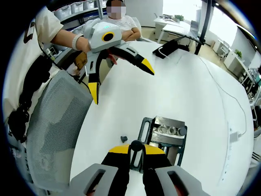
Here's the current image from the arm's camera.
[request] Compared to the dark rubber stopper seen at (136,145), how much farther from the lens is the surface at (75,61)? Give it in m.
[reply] 0.968
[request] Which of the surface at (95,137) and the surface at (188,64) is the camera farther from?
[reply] surface at (188,64)
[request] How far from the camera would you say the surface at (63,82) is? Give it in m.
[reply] 0.191
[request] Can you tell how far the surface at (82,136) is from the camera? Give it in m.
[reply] 0.222
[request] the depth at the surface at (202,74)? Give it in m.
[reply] 0.326
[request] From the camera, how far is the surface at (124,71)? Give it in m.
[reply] 0.336
